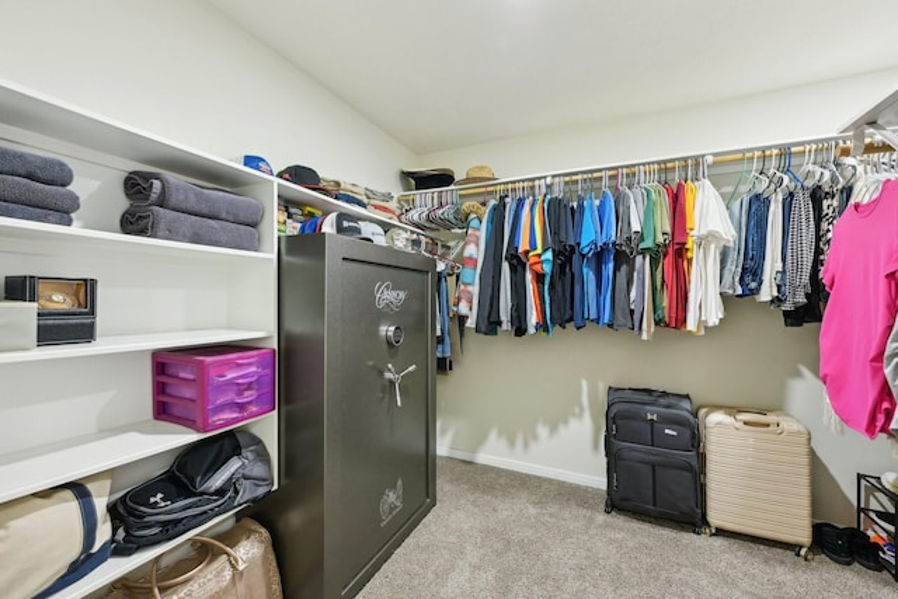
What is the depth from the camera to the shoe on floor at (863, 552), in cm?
175.3
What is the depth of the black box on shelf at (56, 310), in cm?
104.5
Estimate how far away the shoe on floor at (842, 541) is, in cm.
183.1
